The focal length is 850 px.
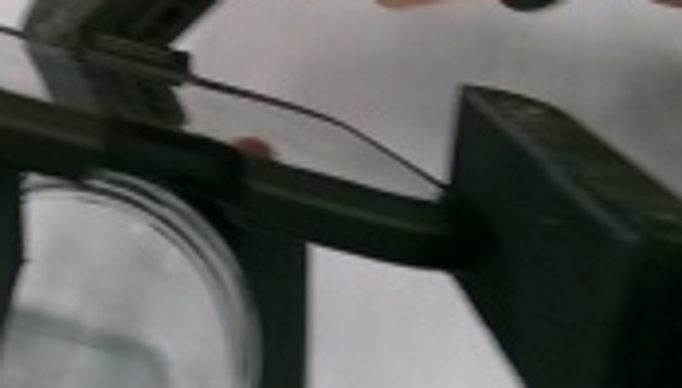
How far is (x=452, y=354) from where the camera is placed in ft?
0.82

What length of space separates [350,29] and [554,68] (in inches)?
3.14

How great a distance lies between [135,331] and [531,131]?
14.3 centimetres

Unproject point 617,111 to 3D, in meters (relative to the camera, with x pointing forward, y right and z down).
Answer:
(0.332, 0.096, -0.030)

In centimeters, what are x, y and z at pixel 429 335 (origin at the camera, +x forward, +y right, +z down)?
(24.9, 2.3, 3.9)

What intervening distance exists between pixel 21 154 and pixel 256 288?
0.07 metres

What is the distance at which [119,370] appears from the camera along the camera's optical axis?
0.21 metres

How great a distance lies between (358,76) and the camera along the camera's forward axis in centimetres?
29.1

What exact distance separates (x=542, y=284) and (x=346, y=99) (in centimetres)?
19.8

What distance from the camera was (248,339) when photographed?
0.14 meters

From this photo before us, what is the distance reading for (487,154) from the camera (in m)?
0.10

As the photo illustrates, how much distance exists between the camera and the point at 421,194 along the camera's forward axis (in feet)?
0.33

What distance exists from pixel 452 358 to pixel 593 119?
0.394 ft

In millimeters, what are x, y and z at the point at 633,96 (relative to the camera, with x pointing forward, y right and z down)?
(341, 104, -37)

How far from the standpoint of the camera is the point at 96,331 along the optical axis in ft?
0.69

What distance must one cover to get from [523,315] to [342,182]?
0.02 m

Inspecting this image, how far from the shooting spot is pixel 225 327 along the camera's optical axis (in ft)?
0.46

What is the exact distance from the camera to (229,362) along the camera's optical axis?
0.14 m
